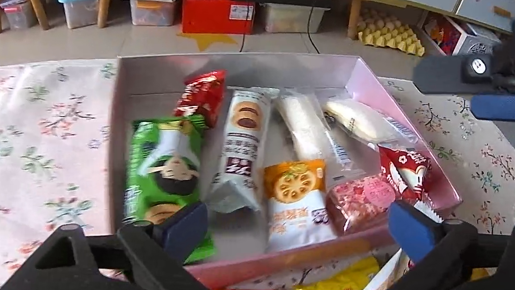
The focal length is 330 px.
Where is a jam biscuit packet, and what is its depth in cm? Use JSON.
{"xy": [299, 220], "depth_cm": 21.7}
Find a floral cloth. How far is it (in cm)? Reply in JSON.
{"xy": [26, 133], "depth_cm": 22.3}
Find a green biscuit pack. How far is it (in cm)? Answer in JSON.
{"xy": [165, 157], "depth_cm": 19.6}
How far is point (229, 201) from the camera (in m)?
0.212
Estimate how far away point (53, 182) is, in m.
0.204
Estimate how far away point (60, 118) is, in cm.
24.7
